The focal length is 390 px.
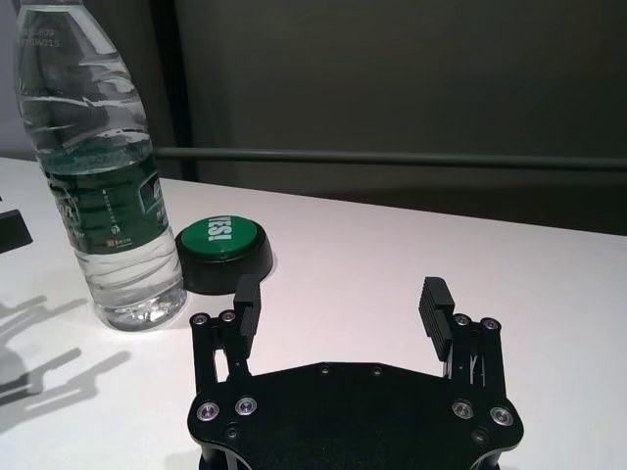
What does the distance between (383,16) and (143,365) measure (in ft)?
2.51

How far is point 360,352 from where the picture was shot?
259 millimetres

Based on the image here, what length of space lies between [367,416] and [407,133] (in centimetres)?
84.3

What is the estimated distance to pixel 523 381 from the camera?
23.8 centimetres

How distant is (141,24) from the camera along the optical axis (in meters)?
0.81

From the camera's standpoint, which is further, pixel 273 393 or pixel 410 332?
pixel 410 332

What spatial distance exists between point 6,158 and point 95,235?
516mm

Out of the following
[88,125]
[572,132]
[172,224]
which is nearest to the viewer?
[88,125]

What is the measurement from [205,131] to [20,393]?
79.6 cm

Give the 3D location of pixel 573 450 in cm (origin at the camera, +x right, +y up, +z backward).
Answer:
(13.5, -11.1, -20.0)

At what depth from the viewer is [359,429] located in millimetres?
96

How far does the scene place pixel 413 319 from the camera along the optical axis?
286 millimetres

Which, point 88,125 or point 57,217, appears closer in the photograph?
point 88,125

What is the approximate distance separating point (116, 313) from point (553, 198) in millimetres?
940

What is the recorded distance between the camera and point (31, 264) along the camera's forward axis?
0.35m

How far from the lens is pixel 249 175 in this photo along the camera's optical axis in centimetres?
98.9

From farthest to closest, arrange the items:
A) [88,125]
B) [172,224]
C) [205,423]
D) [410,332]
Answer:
[172,224], [410,332], [88,125], [205,423]

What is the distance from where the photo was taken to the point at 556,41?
2.401ft

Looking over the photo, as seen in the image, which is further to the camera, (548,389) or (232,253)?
(232,253)

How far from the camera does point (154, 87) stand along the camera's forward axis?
881 mm

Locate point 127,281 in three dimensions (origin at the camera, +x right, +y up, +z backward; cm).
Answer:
(-12.6, -2.8, -25.7)

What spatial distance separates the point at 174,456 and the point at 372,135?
0.79 meters

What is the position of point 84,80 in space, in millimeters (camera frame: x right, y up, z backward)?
(-121, 83, -200)
